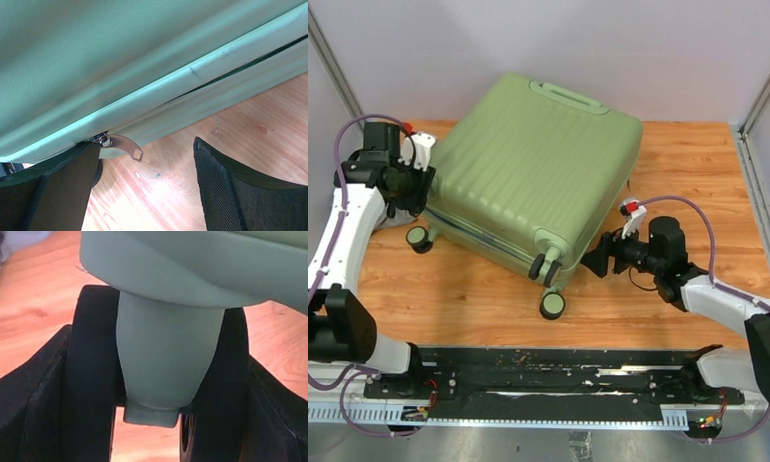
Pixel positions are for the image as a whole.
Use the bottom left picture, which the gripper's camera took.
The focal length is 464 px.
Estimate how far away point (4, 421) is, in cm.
7.6
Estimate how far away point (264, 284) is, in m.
0.079
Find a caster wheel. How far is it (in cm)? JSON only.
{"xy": [92, 375], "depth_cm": 10.9}
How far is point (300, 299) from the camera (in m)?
0.079
